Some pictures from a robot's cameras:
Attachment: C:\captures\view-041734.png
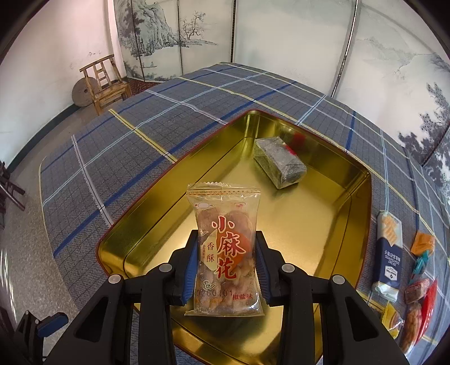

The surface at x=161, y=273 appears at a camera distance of 0.07 m.
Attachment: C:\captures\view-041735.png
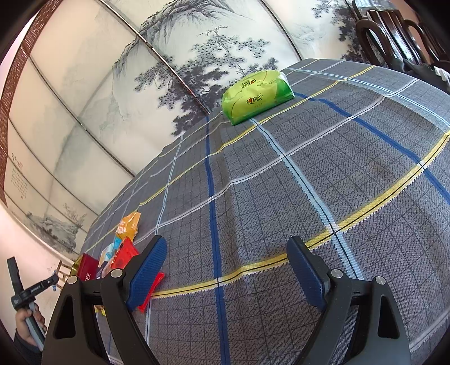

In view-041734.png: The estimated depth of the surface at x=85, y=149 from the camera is 0.23 m.
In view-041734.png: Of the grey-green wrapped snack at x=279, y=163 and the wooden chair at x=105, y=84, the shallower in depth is the grey-green wrapped snack.
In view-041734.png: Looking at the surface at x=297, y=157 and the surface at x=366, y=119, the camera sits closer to the surface at x=297, y=157.
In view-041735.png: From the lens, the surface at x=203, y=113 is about 0.65 m away.
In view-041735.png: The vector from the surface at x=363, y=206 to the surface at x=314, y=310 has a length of 0.08 m.
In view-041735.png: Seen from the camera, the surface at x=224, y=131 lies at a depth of 0.33 m.
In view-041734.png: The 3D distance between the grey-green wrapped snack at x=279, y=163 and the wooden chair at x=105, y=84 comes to 2.09 m.
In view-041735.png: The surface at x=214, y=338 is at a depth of 0.10 m.
